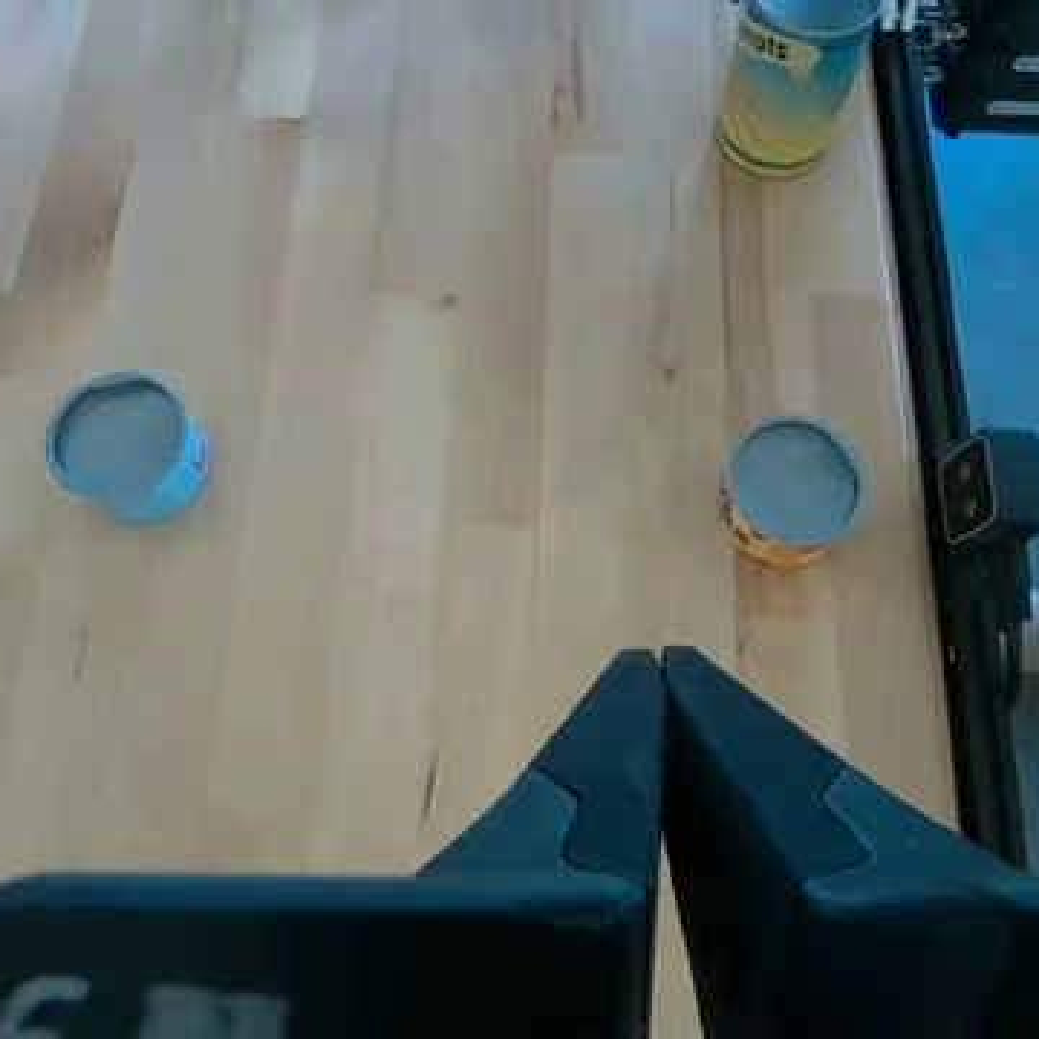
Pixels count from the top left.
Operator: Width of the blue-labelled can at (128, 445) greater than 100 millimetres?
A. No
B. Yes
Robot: A.
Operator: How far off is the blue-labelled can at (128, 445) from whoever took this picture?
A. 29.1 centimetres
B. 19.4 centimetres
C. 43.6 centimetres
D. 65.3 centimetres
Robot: C.
